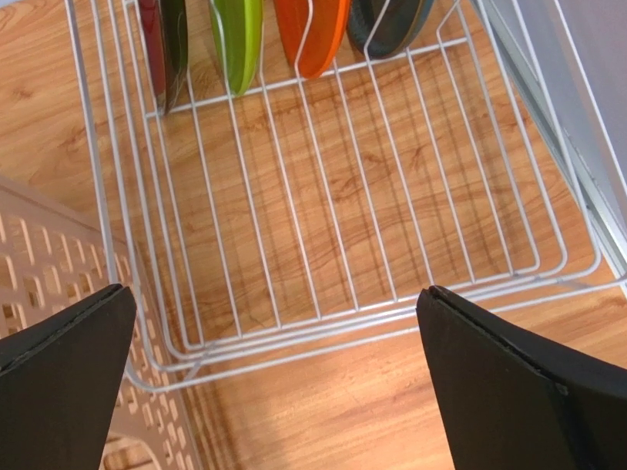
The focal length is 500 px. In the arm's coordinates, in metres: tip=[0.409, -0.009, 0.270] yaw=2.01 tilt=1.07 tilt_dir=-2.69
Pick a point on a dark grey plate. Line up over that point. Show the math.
Dark grey plate: at (394, 1)
Going straight down, the gripper lands at: (284, 318)
Offset right in the image ~ 0.082 m
Offset up in the image ~ 0.219 m
Image right, in the arm's axes = (cos(yaw), sin(yaw)) = (cos(2.01), sin(2.01)) = (-0.425, 0.905)
Image up, in the arm's axes = (-sin(yaw), cos(yaw)) = (-0.905, -0.425)
Move = offset right * image right + offset up * image up = 0.082 * (-0.425, 0.905) + 0.219 * (-0.905, -0.425) = (-0.233, -0.019) m
Goal = tip + move = (0.409, -0.009) + (-0.233, -0.019) = (0.176, -0.028) m
Distance to move = sqrt((-0.233)**2 + (-0.019)**2) = 0.234 m
Lined up before the move (within 0.02 m)? 0.234 >= 0.02, so no
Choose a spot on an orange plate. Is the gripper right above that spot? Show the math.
Orange plate: at (321, 8)
Going straight down, the gripper lands at: (284, 318)
Offset right in the image ~ 0.030 m
Offset up in the image ~ 0.207 m
Image right, in the arm's axes = (cos(yaw), sin(yaw)) = (cos(2.01), sin(2.01)) = (-0.425, 0.905)
Image up, in the arm's axes = (-sin(yaw), cos(yaw)) = (-0.905, -0.425)
Move = offset right * image right + offset up * image up = 0.030 * (-0.425, 0.905) + 0.207 * (-0.905, -0.425) = (-0.200, -0.061) m
Goal = tip + move = (0.409, -0.009) + (-0.200, -0.061) = (0.209, -0.070) m
Distance to move = sqrt((-0.200)**2 + (-0.061)**2) = 0.209 m
Lined up (within 0.02 m)? 0.209 >= 0.02, so no
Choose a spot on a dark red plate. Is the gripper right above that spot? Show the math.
Dark red plate: at (162, 19)
Going straight down, the gripper lands at: (284, 318)
Offset right in the image ~ -0.072 m
Offset up in the image ~ 0.183 m
Image right, in the arm's axes = (cos(yaw), sin(yaw)) = (cos(2.01), sin(2.01)) = (-0.425, 0.905)
Image up, in the arm's axes = (-sin(yaw), cos(yaw)) = (-0.905, -0.425)
Move = offset right * image right + offset up * image up = -0.072 * (-0.425, 0.905) + 0.183 * (-0.905, -0.425) = (-0.135, -0.143) m
Goal = tip + move = (0.409, -0.009) + (-0.135, -0.143) = (0.274, -0.152) m
Distance to move = sqrt((-0.135)**2 + (-0.143)**2) = 0.197 m
Lined up (within 0.02 m)? 0.197 >= 0.02, so no
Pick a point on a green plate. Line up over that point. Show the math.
Green plate: at (236, 13)
Going straight down, the gripper lands at: (284, 318)
Offset right in the image ~ -0.028 m
Offset up in the image ~ 0.193 m
Image right, in the arm's axes = (cos(yaw), sin(yaw)) = (cos(2.01), sin(2.01)) = (-0.425, 0.905)
Image up, in the arm's axes = (-sin(yaw), cos(yaw)) = (-0.905, -0.425)
Move = offset right * image right + offset up * image up = -0.028 * (-0.425, 0.905) + 0.193 * (-0.905, -0.425) = (-0.163, -0.107) m
Goal = tip + move = (0.409, -0.009) + (-0.163, -0.107) = (0.246, -0.116) m
Distance to move = sqrt((-0.163)**2 + (-0.107)**2) = 0.195 m
Lined up before the move (within 0.02 m)? 0.195 >= 0.02, so no
